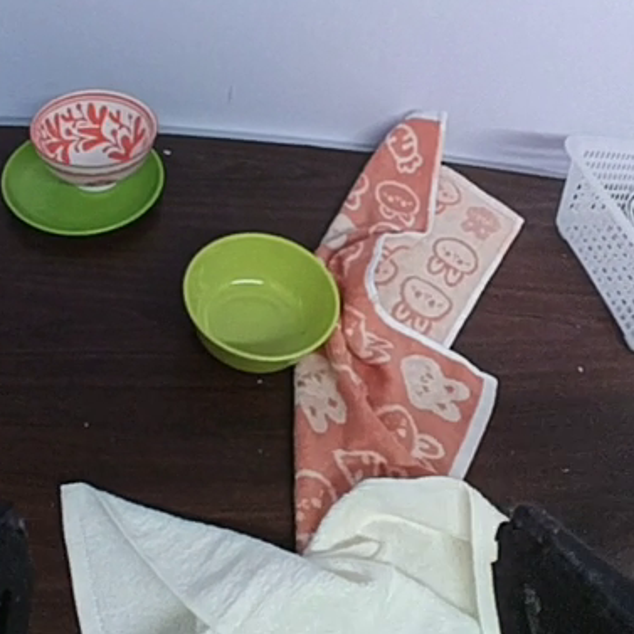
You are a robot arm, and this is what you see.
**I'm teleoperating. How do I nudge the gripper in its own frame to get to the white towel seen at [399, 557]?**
right by 0.090 meters; down by 0.230 meters; forward by 0.151 meters

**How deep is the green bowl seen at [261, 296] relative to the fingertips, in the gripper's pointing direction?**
about 0.328 meters

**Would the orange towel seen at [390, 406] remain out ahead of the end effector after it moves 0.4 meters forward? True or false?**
false

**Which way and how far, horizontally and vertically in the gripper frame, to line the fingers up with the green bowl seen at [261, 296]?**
left by 0.002 meters; down by 0.130 meters

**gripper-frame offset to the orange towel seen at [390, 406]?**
right by 0.094 meters; down by 0.182 meters; forward by 0.254 meters

